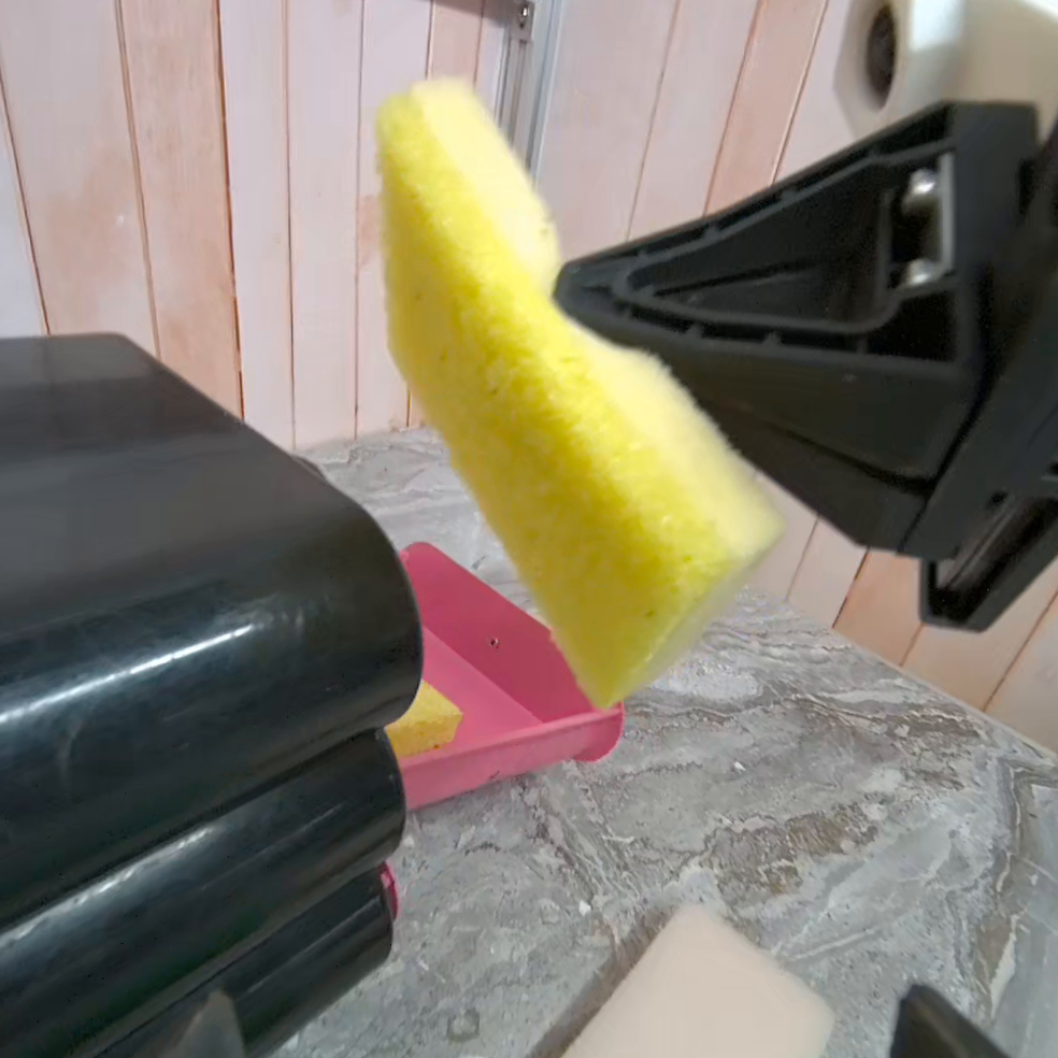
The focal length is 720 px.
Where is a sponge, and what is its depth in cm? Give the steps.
Location: (633, 523)
Edge pixels: (391, 99), (698, 634)
Apparent span = √((698 - 391)² + (634 - 99)²) = 617 px
Real span ≈ 11.6 cm
Depth = focal length · real span / apparent span = 720 · 11.6 / 617 = 13.5 cm
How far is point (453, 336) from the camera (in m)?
0.15
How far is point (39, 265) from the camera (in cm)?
47.6
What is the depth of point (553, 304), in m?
0.14
